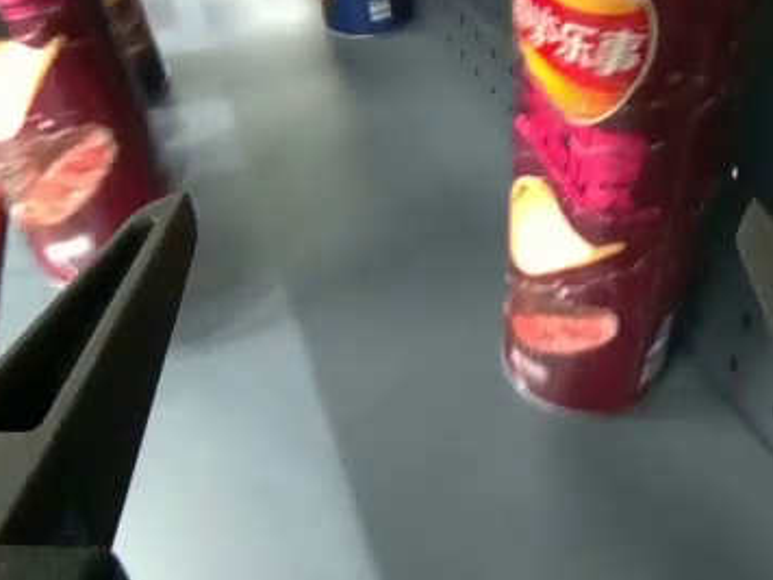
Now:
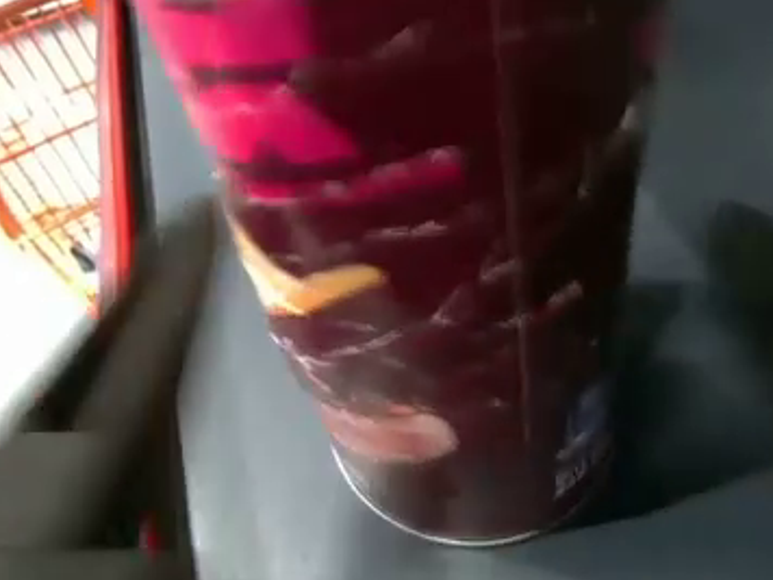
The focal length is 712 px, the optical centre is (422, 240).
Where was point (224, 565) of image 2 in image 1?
out of view
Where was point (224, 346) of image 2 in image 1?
hidden
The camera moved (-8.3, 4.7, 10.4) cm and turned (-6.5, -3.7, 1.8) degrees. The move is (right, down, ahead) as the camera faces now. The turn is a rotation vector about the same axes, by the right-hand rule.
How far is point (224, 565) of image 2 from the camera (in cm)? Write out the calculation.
In image 1: out of view, so can't triangulate
Depth by eye ≈ 15.8 cm
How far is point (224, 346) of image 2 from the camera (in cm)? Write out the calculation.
In image 1: hidden, so can't triangulate
Depth by eye ≈ 19.1 cm
